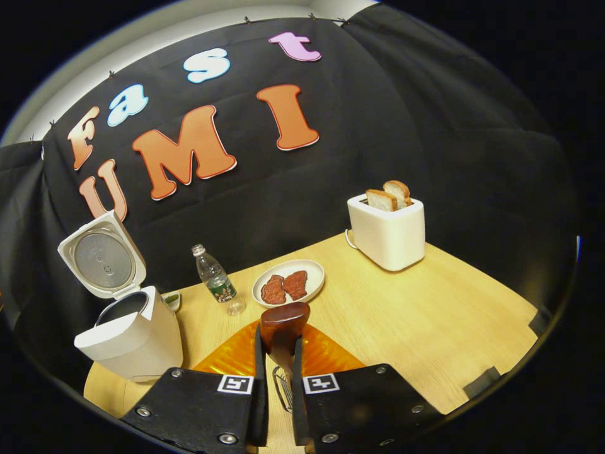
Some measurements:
* **spatial distance point (379, 334) to the wooden spoon at (284, 328):** 27.4 centimetres
* **spatial distance point (267, 278) to point (290, 279):** 7.9 centimetres
* **spatial distance point (157, 193) to point (336, 221):** 70.4 centimetres
* **spatial distance point (384, 366) to point (356, 181):** 75.8 centimetres
* **z offset point (336, 221) from the wooden spoon at (284, 328):** 69.1 centimetres
* **point (290, 279) depth estimate:** 51.8 centimetres
* **farther one between point (157, 193) and point (379, 334):** Point (157, 193)
